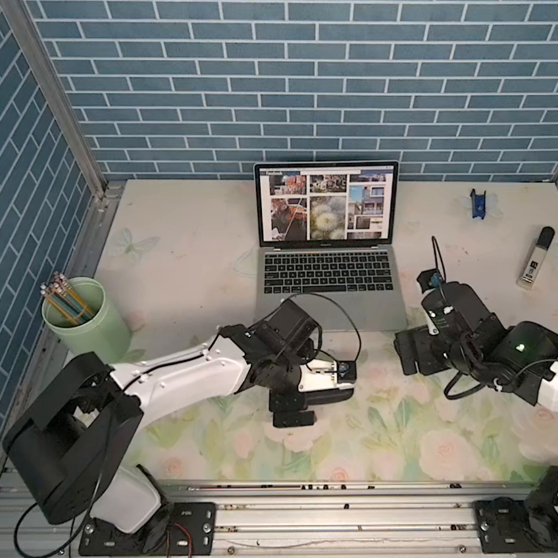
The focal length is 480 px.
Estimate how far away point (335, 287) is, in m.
1.03
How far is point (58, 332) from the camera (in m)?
0.83
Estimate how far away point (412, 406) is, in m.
0.88
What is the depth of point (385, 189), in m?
1.03
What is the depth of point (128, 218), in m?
1.17
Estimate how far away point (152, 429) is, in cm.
85.2
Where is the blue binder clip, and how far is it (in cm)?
(478, 198), 118.1 cm
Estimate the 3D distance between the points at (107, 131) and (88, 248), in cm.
28.0
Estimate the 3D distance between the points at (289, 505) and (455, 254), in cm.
62.7
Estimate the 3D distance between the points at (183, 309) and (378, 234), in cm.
45.0
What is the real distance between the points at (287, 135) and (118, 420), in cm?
83.0
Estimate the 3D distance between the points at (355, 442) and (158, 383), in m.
0.47
